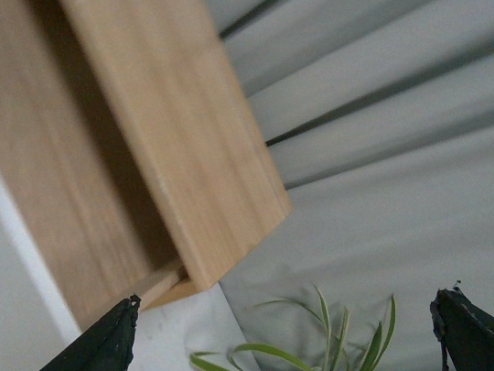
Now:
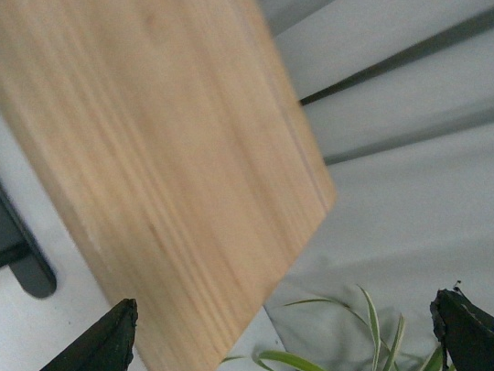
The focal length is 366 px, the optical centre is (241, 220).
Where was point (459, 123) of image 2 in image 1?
[372, 158]
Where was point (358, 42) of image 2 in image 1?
[303, 104]
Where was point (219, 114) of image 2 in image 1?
[217, 139]
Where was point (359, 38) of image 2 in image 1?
[304, 101]
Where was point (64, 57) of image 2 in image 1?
[146, 95]
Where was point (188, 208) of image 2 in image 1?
[204, 185]
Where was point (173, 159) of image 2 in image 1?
[196, 157]
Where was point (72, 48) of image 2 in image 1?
[149, 91]
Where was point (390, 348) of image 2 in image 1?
[338, 338]
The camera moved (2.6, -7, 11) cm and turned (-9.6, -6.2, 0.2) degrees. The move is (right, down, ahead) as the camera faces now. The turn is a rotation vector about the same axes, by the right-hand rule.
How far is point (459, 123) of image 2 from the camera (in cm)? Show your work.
Same point in image 1: (372, 158)
Lens distortion: small
Without the rotation = (372, 158) rotated by (9.6, 6.2, -0.2) degrees = (426, 87)
Disparity in y = 87 - 123 = -36 px
Pixels from centre = 87 - 220 = -133 px
Depth = (focal length * move down - pixels from centre * move ahead) / disparity = (366 * (-7) - (-133) * 11) / (-36) = (-2562 - (-1463)) / (-36) = -1099 / (-36) = 30.5 cm
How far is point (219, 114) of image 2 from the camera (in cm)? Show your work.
Same point in image 1: (217, 139)
Lens distortion: small
Without the rotation = (217, 139) rotated by (9.6, 6.2, -0.2) degrees = (256, 72)
Disparity in y = 72 - 114 = -42 px
Pixels from centre = 72 - 220 = -148 px
Depth = (focal length * move down - pixels from centre * move ahead) / disparity = (366 * (-7) - (-148) * 11) / (-42) = (-2562 - (-1628)) / (-42) = -934 / (-42) = 22.2 cm
